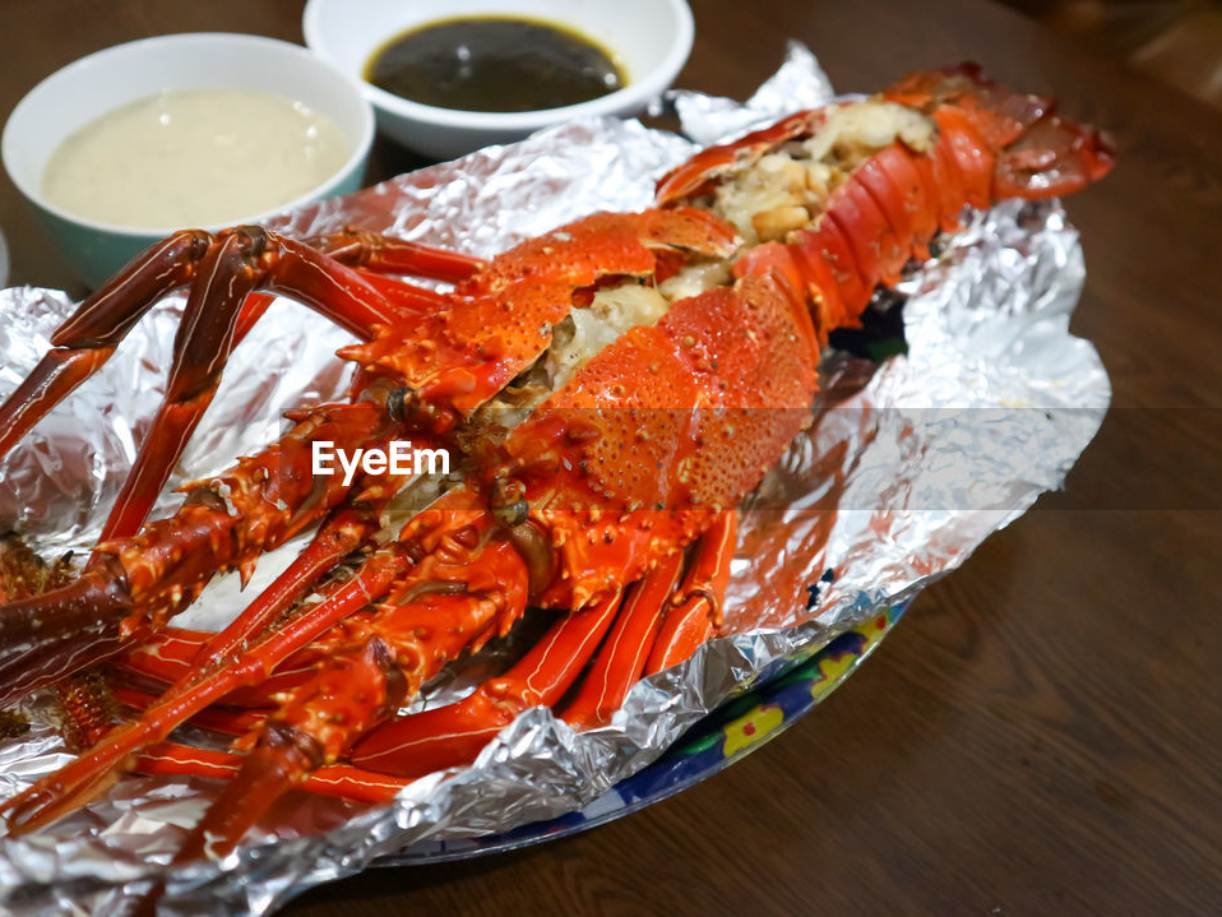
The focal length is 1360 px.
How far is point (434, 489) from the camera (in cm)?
37.6
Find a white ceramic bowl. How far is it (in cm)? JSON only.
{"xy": [151, 79], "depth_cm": 49.6}
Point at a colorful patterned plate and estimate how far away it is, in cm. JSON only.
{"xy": [688, 749], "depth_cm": 35.2}
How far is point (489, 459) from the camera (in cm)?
37.2
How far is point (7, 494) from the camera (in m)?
0.395
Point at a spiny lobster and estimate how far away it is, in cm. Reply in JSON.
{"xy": [533, 496], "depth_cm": 37.1}
